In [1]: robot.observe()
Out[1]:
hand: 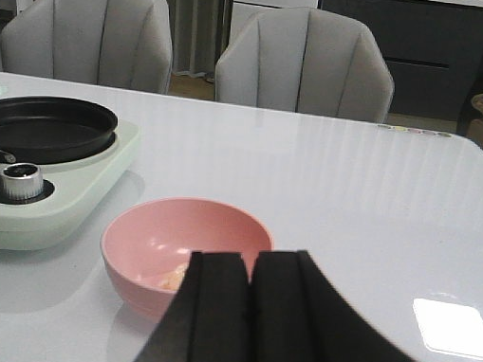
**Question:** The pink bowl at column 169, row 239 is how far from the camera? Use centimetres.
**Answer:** 41.3cm.

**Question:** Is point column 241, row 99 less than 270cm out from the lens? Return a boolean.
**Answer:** True

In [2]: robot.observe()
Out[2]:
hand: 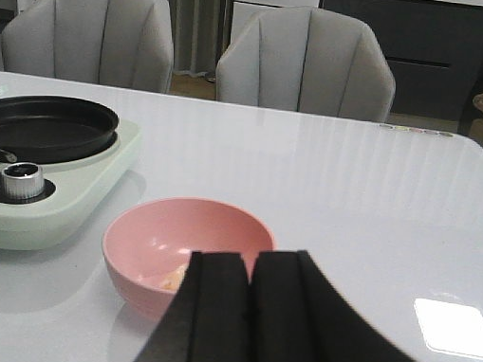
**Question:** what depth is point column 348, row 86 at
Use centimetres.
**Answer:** 127.9cm.

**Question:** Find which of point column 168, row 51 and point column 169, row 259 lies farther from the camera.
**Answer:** Point column 168, row 51.

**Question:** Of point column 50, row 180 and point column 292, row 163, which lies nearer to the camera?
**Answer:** Point column 50, row 180.

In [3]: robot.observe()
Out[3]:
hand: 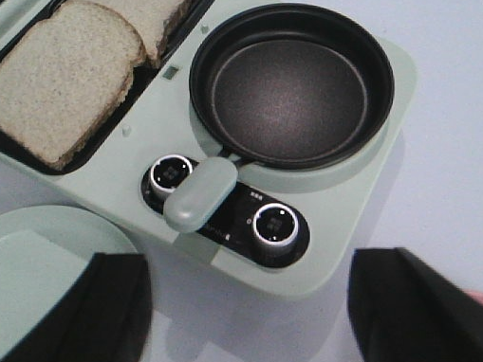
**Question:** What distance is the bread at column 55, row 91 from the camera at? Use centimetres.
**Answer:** 37.4cm.

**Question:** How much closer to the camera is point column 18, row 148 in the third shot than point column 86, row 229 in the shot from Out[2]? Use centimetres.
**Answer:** 9.3cm.

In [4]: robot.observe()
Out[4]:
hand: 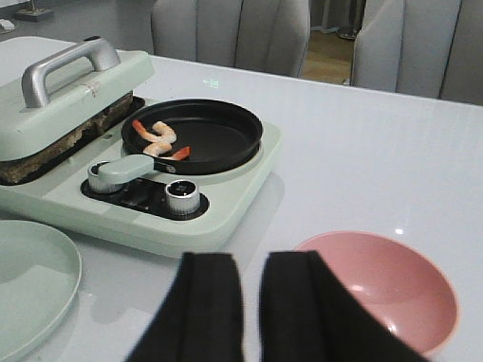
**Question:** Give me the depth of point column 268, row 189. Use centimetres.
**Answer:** 58.1cm.

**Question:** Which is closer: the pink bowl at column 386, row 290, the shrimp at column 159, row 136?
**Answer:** The pink bowl.

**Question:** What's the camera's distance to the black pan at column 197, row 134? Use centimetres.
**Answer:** 58.3cm.

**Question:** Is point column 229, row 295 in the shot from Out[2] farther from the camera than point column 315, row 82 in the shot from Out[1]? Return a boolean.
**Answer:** False

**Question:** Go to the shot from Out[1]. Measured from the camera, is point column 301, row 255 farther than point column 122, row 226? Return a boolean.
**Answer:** False

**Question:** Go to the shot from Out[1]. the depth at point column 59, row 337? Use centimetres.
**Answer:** 34.2cm.

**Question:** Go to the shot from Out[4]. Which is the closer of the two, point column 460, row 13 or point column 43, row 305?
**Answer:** Point column 43, row 305.

